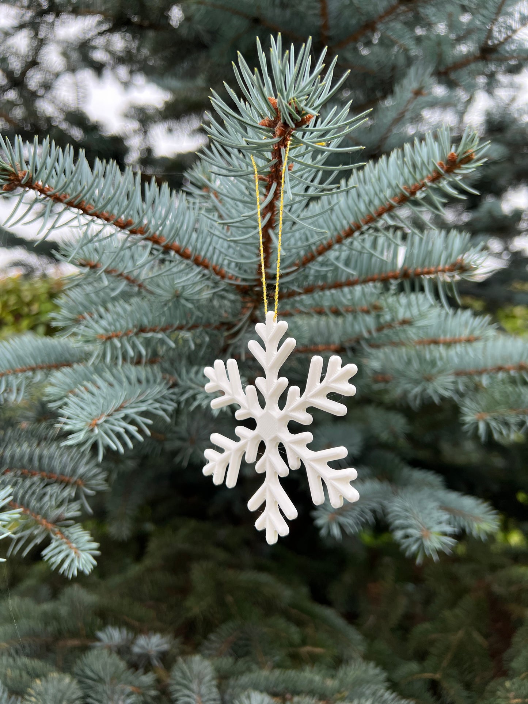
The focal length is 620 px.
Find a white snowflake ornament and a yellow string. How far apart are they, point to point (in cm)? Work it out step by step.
White snowflake ornament: pixel (278, 428), depth: about 22.7 cm
Yellow string: pixel (281, 231), depth: about 22.2 cm
Difference across the image: about 7.1 cm
Depth difference = 22.7 - 22.2 = 0.5 cm
Total distance = sqrt(difference across the image^2 + depth difference^2) = sqrt(7.1^2 + 0.5^2) = 7.1 cm
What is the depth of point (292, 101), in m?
0.171
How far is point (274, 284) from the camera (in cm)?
25.0
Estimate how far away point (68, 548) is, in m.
0.222
